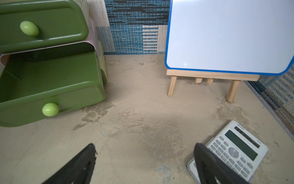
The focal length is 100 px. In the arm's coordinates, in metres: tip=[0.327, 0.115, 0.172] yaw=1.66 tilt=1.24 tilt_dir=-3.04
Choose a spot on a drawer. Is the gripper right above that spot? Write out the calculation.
Drawer: at (47, 74)
Spot straight below the gripper: (147, 177)
Offset right in the image ~ -0.264 m
Offset up in the image ~ 0.189 m
Image right, in the arm's axes = (cos(yaw), sin(yaw)) = (cos(1.66), sin(1.66)) = (-0.089, 0.996)
Image up, in the arm's axes = (-sin(yaw), cos(yaw)) = (-0.996, -0.089)
Move = offset right * image right + offset up * image up = -0.264 * (-0.089, 0.996) + 0.189 * (-0.996, -0.089) = (-0.165, -0.280) m
Goal = tip + move = (0.327, 0.115) + (-0.165, -0.280) = (0.162, -0.165) m
Distance to move = sqrt((-0.165)**2 + (-0.280)**2) = 0.325 m
Lined up (within 0.02 m)? 0.325 >= 0.02, so no
